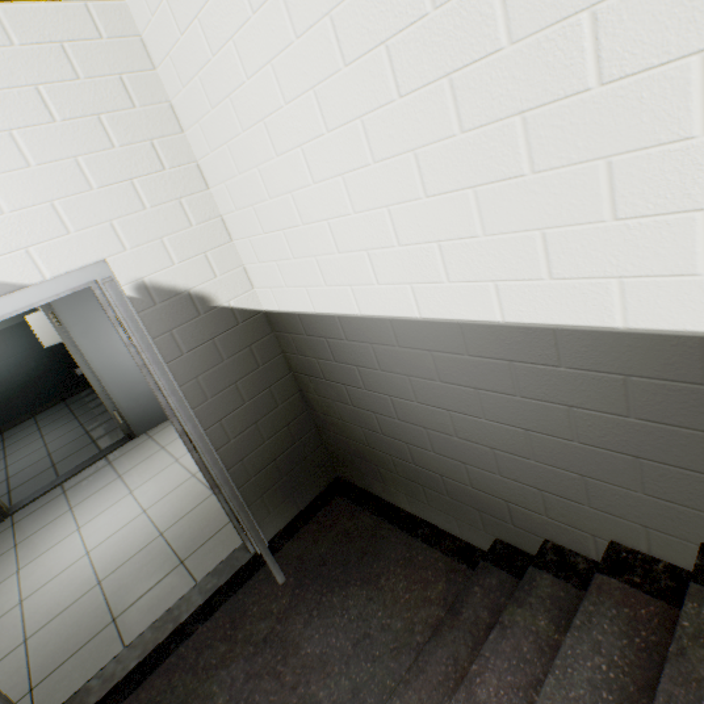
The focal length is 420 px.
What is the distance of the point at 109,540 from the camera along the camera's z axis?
3.80 metres

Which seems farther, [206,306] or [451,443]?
[206,306]

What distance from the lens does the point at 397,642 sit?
219 cm

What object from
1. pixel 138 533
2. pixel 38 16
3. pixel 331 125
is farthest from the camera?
pixel 138 533

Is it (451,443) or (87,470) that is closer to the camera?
(451,443)

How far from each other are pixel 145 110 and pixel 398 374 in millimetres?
2016

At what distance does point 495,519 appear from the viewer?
2223mm

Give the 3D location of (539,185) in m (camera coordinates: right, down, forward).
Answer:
(0.55, -0.49, 1.19)

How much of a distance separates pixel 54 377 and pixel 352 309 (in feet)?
26.6

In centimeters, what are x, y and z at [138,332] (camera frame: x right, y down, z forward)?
(-102, -10, 205)

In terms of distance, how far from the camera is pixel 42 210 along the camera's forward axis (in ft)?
6.84

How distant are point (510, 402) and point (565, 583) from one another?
2.70 feet

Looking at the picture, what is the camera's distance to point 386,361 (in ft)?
7.19

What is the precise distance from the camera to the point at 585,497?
5.56 feet

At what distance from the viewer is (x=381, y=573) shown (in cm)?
257

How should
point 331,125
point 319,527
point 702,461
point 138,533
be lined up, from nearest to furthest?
point 702,461 → point 331,125 → point 319,527 → point 138,533

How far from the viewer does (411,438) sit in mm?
2401

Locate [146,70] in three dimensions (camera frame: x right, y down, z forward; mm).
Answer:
(-1131, -1560, 2293)

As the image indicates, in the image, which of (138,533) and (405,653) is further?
(138,533)

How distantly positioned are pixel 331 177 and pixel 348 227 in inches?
8.8

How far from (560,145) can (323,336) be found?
1668 millimetres

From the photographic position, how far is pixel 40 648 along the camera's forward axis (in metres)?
3.01

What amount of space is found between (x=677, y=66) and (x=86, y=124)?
2.50m
